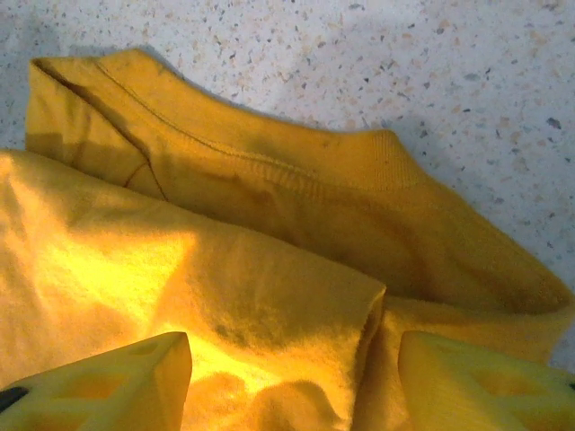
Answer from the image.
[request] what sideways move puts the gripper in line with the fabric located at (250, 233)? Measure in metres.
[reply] 0.014 to the left
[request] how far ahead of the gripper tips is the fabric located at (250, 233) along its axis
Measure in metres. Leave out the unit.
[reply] 0.035
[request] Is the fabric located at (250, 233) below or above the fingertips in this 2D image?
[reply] above
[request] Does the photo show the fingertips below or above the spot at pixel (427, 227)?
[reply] below
